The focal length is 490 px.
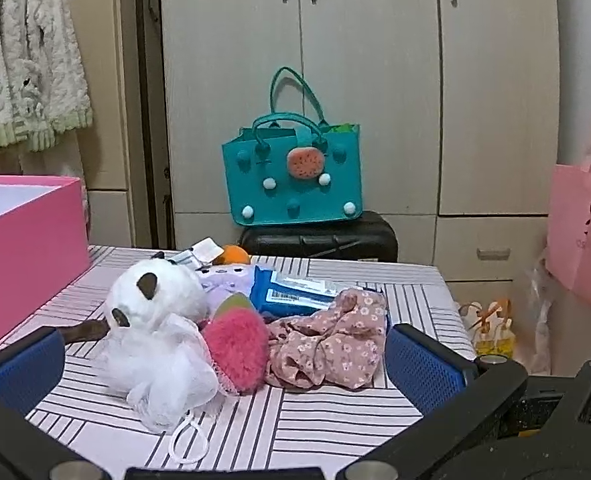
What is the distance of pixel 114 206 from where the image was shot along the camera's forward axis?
143.1 cm

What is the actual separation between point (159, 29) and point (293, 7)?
514 millimetres

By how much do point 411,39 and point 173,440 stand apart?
1120 millimetres

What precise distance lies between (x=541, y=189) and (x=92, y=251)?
115.2 cm

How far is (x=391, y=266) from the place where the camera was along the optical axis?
0.59m

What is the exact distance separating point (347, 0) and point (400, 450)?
4.030 feet

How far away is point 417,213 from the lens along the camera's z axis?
1291 millimetres

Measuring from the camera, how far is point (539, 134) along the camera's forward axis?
3.965ft

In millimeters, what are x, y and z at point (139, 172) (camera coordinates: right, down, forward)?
(-467, -202, 1442)

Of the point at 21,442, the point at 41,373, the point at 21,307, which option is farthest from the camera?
the point at 21,307

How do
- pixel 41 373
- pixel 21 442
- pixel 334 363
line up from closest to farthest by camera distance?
pixel 21 442
pixel 41 373
pixel 334 363

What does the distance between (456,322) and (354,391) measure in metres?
0.16

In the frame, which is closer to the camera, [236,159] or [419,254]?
[236,159]

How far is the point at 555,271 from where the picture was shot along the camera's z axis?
1.05m

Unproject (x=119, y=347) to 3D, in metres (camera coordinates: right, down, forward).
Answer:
(-0.118, 0.075, 0.321)

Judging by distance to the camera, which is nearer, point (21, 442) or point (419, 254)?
point (21, 442)

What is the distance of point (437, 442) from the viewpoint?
67 millimetres

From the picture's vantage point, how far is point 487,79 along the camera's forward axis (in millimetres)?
1171

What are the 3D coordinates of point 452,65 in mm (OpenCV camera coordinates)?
(406, -429, 1164)

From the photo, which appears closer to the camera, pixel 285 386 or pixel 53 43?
pixel 285 386

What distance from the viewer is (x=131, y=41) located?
1329mm

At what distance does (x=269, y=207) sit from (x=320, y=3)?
51.9cm

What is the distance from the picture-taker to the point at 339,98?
120.2 cm
